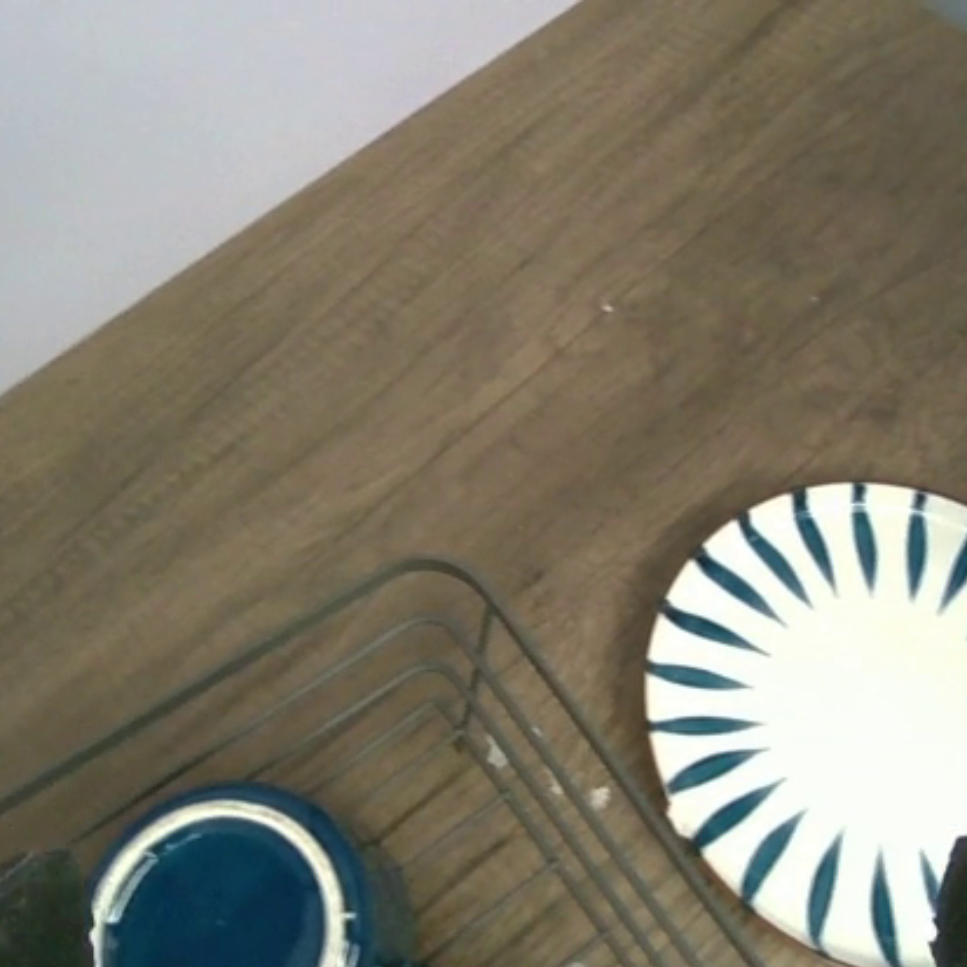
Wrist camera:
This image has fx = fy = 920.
- If this photo were flipped top-to-bottom, on which side would the mug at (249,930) appear, right or left?
- left
- Which direction, right or left, would you tug the mug to get it farther from the middle of the image?
- left
- If the arm reached for the image centre instead of the striped plate at (883,680), which way would it need to shift to reach the striped plate at (883,680), left or right?
- right
